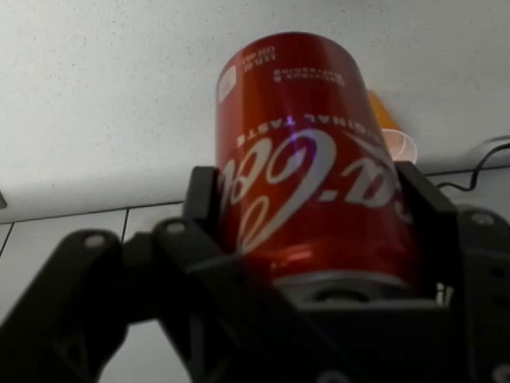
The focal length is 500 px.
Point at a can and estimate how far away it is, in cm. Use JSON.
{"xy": [298, 100], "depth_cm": 15.3}
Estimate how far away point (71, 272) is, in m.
0.10
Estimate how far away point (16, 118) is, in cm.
72.5
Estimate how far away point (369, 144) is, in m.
0.15
